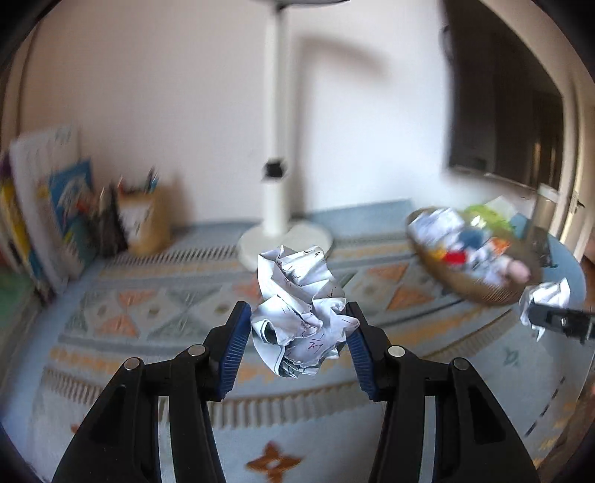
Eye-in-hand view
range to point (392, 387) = 6 centimeters
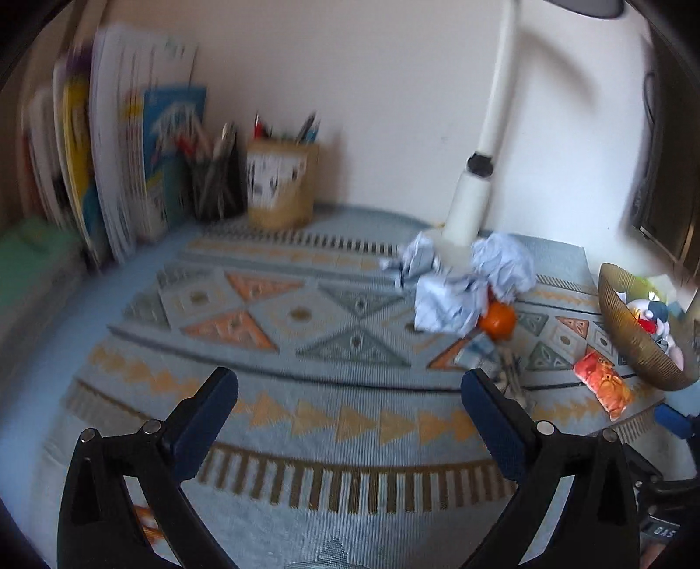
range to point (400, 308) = 25 centimeters
